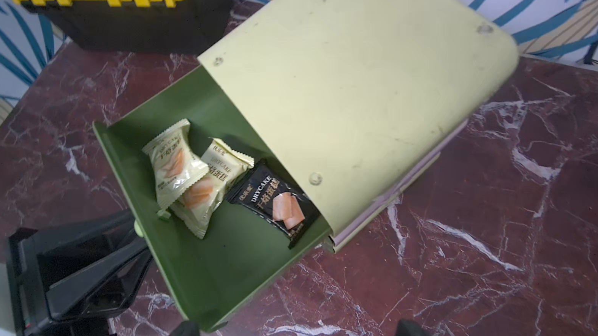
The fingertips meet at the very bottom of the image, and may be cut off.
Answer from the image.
The remaining forward travel before the fingers are even with the pale yellow packet @ (200, 201) is 14.3 cm.
The approach-axis offset between the TCP and the black packet @ (260, 186) is 15.1 cm.
With respect to the fingers, the pale yellow packet @ (200, 201) is located on the left.
For the fingers to line up with the black packet @ (260, 186), the hand should shift 3.5 cm to the left.
